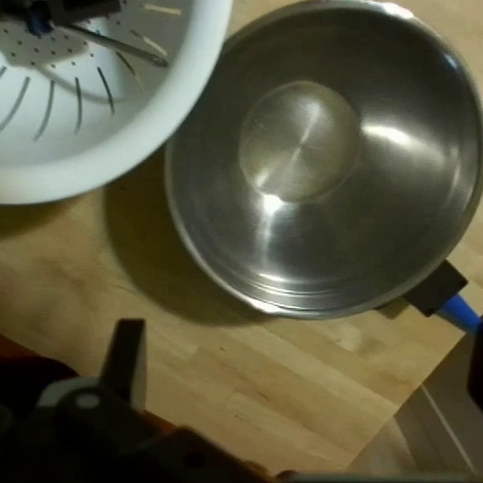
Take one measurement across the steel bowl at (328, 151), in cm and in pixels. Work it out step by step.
Real size ≈ 20.8 cm
Opposite edges: (250, 303), (413, 16)
Size in pixels = √((413 − 250)² + (303 − 16)²) = 330 px
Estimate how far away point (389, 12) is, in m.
0.351
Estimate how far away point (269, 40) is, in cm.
41.3
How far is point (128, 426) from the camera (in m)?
0.106
